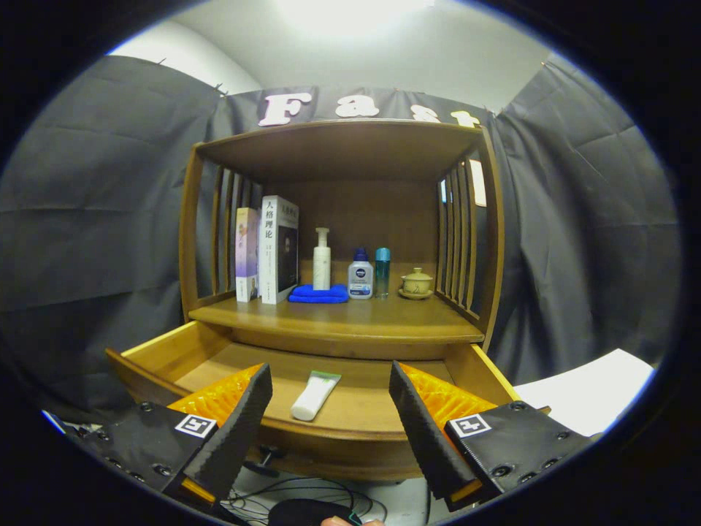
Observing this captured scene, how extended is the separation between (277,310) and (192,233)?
0.244m

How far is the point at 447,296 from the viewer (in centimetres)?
54.7

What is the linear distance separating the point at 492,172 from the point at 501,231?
0.112m

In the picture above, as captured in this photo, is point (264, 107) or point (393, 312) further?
point (264, 107)

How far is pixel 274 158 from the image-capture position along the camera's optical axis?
0.481 meters

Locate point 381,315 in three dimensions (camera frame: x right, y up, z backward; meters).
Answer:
(0.059, -0.112, -0.433)

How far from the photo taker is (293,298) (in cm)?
51.6

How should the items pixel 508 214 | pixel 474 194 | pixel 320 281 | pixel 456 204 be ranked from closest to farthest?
pixel 474 194 → pixel 456 204 → pixel 320 281 → pixel 508 214

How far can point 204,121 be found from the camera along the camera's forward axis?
92.4 centimetres

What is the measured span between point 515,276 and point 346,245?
0.810 meters

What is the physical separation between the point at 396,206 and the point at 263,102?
47.88 inches

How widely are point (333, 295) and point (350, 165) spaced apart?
36.6 cm

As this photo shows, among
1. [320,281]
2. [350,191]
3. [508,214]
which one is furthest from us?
[508,214]

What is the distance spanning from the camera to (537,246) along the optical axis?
2.790ft

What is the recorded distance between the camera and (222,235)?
0.512 m

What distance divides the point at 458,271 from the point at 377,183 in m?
0.373

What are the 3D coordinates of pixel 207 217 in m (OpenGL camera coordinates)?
(-0.602, 0.231, -0.873)

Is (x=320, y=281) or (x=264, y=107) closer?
(x=320, y=281)

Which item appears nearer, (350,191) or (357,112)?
(350,191)

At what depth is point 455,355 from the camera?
14.40 inches

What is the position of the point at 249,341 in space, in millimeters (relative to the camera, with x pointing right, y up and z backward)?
(-230, -206, -486)

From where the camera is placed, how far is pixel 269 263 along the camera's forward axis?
489 mm

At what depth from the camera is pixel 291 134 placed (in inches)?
14.95
